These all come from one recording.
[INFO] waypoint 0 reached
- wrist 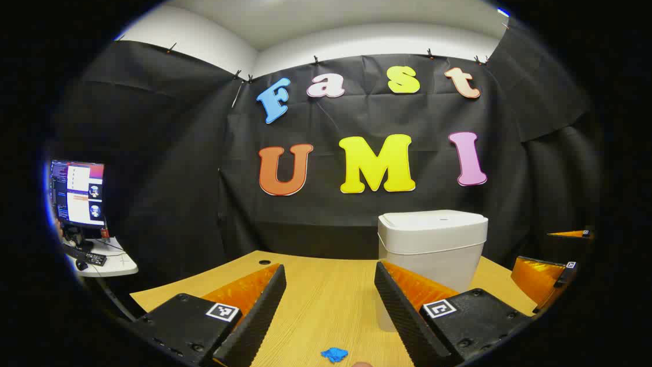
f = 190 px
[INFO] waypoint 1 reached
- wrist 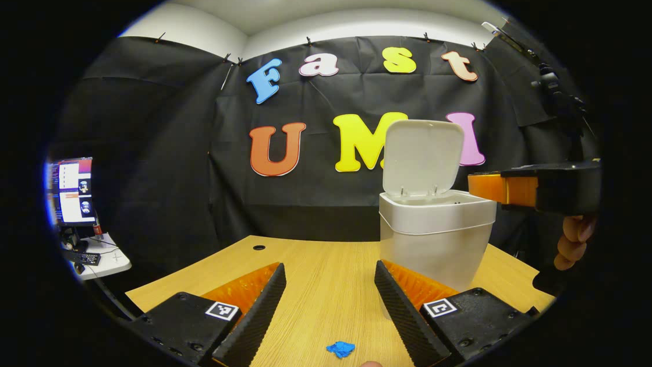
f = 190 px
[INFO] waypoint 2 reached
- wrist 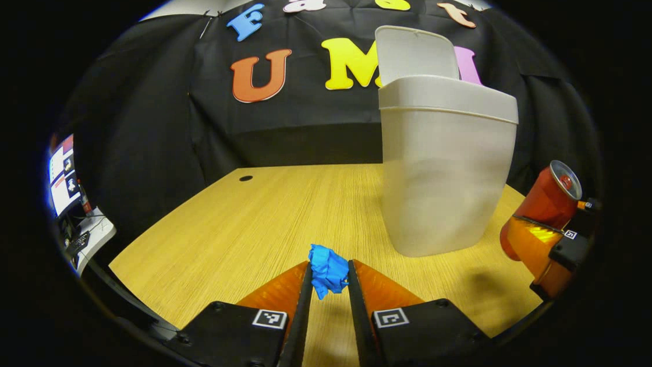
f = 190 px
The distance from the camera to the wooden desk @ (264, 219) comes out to 39.9 cm.
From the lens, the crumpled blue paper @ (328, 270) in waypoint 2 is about 12.0 cm away.
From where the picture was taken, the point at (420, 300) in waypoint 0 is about 7.5 cm away.
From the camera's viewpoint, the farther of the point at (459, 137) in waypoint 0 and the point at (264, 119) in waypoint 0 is the point at (264, 119) in waypoint 0.
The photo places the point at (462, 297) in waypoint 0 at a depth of 5.9 cm.
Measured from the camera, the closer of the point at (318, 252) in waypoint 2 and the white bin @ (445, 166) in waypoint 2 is the point at (318, 252) in waypoint 2.
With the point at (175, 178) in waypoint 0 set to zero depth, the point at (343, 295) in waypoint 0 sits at -23.4 cm.
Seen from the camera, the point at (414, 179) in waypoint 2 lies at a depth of 18.9 cm.
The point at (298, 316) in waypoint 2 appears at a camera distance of 6.4 cm.
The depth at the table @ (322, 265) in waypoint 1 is 52.7 cm.
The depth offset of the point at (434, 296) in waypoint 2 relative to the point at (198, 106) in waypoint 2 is -48.6 cm.
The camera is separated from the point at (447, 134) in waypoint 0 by 63.9 cm.
